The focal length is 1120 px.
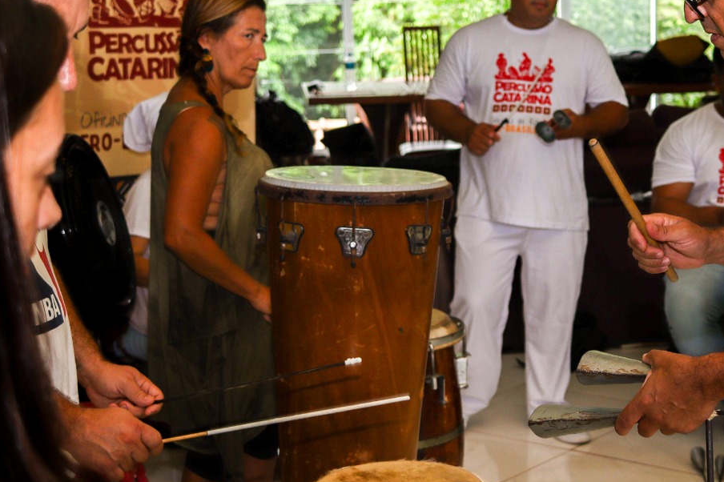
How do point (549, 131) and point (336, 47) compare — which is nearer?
point (549, 131)

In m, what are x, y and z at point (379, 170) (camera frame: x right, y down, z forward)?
(0.04, -0.18, 2.88)

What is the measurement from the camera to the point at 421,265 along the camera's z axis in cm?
267

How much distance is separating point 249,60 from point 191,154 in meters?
0.38

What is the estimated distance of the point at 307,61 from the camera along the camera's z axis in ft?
36.4

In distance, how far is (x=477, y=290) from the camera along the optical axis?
166 inches

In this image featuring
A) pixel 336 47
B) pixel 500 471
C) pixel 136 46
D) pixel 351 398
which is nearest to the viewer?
pixel 351 398

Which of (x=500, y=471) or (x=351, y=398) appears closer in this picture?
(x=351, y=398)

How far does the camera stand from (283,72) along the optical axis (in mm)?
11121

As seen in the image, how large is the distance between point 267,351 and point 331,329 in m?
0.38

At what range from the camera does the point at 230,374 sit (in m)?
2.86

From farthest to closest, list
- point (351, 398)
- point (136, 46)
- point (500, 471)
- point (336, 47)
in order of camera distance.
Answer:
point (336, 47), point (136, 46), point (500, 471), point (351, 398)

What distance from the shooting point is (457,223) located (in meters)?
4.30

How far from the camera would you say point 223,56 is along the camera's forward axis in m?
2.88

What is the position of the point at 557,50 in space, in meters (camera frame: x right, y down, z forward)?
(0.73, -0.71, 4.16)

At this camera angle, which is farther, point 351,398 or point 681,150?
point 681,150

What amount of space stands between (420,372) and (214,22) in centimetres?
102

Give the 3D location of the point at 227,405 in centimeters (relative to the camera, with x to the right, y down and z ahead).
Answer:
(-33, 41, 284)

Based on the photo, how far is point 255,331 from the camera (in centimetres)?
291

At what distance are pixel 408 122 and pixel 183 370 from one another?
20.0ft

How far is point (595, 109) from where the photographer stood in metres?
4.19

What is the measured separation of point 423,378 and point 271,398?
1.33 feet

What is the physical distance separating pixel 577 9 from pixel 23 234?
10930 mm
